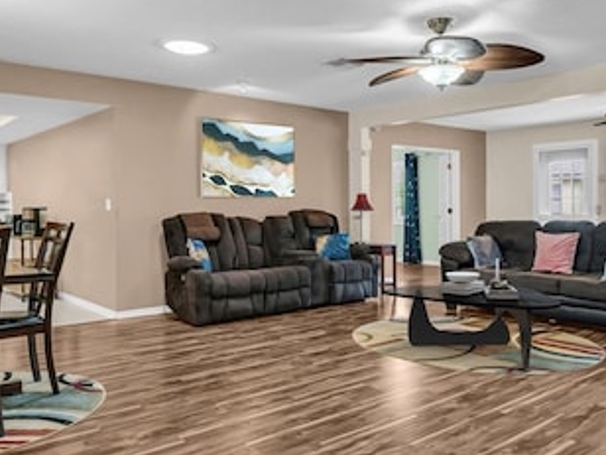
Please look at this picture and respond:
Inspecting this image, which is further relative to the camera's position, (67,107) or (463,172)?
(463,172)

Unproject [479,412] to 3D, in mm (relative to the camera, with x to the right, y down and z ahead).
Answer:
(979, 1021, 3203)

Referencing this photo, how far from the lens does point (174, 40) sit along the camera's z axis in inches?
192

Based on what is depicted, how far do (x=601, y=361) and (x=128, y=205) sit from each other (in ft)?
15.8

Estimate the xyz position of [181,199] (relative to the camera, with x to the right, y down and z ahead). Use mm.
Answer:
(-1343, -315, 6878)

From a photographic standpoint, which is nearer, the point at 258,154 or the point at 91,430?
the point at 91,430

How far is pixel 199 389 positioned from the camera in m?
3.82

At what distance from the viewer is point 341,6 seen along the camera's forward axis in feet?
12.9

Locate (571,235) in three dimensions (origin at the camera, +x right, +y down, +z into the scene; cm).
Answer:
(276, 8, 582)

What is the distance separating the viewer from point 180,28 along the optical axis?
14.9 feet

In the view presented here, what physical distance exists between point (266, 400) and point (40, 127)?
6098mm

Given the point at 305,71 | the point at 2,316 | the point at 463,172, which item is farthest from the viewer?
the point at 463,172

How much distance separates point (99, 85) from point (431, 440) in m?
5.04

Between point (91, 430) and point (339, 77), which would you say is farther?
point (339, 77)

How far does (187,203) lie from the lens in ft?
22.7

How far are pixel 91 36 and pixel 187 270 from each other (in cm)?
231

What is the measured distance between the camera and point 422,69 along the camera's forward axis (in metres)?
4.01

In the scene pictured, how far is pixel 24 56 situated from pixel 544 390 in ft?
16.7

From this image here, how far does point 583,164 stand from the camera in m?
8.92

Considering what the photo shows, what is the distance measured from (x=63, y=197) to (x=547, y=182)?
7279mm

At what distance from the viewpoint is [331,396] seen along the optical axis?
356cm

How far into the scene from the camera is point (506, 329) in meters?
4.73

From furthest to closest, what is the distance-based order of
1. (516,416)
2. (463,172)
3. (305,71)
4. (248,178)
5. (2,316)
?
1. (463,172)
2. (248,178)
3. (305,71)
4. (2,316)
5. (516,416)
